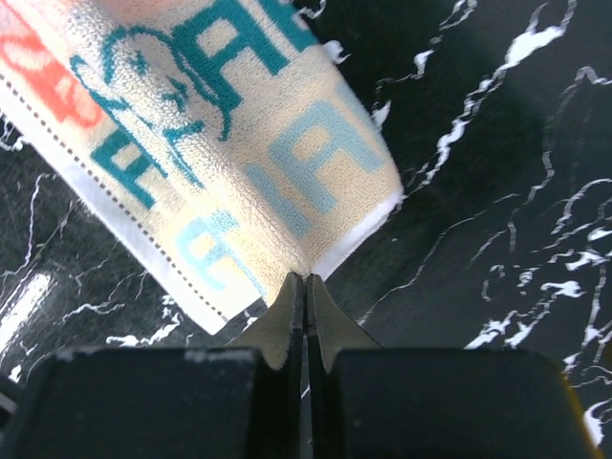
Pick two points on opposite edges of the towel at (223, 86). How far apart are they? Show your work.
Real size ≈ 14.7 cm
Endpoints: (87, 204), (300, 20)
Apparent size = sqrt((300 - 87)^2 + (204 - 20)^2) = 281 px
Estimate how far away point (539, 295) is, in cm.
21.8
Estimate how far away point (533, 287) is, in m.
0.217
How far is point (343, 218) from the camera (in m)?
0.173
